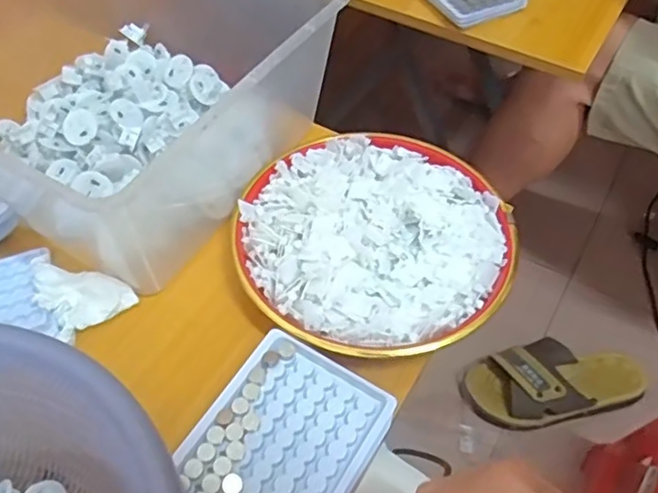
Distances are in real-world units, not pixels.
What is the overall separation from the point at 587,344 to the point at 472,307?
629 millimetres

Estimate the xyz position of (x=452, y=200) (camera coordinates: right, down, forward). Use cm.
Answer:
(9.9, -3.8, 50.5)

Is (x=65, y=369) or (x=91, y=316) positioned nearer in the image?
(x=65, y=369)

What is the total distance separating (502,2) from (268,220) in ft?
1.342

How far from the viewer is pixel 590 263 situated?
3.632 ft

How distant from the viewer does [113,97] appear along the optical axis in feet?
1.901

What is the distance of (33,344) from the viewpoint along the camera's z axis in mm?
334

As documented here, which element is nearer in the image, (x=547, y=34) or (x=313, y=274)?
(x=313, y=274)

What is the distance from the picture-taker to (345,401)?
1.326ft

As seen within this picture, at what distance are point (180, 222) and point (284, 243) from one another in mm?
96

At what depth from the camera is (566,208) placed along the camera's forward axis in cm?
116.5

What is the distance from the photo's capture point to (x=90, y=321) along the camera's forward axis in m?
0.462

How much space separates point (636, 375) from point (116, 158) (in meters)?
0.804

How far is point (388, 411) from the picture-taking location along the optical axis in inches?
15.78

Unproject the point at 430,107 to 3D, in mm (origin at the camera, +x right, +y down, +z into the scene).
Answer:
(232, -320, 1425)

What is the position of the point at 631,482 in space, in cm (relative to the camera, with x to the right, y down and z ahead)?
(39.5, 30.9, 85.0)

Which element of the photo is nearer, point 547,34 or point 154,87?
point 154,87

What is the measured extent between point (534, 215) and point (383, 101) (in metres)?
0.441

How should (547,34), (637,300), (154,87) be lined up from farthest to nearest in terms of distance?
1. (637,300)
2. (547,34)
3. (154,87)

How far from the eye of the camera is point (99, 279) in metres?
0.474

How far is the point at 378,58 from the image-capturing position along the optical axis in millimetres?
1323

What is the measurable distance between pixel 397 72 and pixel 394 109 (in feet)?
0.310

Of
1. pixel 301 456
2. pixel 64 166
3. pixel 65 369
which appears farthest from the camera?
pixel 64 166
